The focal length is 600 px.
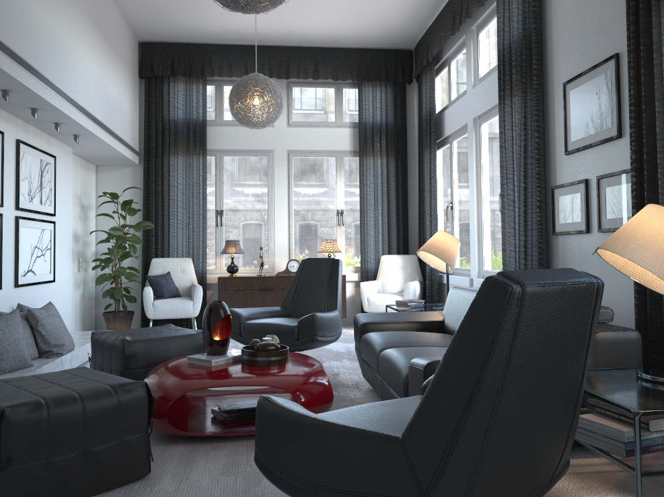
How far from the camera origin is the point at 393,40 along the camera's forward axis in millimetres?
6809

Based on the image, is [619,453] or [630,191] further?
[630,191]

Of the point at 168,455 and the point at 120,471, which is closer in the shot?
the point at 120,471

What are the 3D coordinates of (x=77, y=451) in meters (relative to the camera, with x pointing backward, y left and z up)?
(-2.12, 0.89, -0.71)

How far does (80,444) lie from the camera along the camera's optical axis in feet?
7.00

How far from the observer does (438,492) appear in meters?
1.36

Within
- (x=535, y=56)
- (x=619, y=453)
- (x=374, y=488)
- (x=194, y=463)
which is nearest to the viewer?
(x=374, y=488)

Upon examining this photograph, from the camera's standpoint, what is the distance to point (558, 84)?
3855 mm

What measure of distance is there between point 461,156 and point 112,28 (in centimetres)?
360

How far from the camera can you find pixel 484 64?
17.4 feet

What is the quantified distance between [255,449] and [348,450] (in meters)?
0.39

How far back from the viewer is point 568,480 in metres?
2.25

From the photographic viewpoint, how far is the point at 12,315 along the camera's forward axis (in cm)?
387

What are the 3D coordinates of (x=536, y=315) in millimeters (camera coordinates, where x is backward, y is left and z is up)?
(-1318, -451, -149)

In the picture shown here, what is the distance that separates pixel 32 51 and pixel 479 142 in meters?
3.64

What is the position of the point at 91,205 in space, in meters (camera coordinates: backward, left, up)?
(-6.64, 2.68, 0.48)

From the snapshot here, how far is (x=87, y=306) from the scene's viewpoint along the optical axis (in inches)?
256

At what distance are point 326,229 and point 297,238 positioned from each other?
0.37 m

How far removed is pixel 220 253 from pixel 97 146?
5.60ft

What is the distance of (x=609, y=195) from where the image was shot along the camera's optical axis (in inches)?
130

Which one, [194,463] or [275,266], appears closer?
[194,463]

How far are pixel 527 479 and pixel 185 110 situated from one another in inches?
240

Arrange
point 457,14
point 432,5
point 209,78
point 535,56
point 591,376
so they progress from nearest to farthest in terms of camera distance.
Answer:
point 591,376, point 535,56, point 457,14, point 432,5, point 209,78
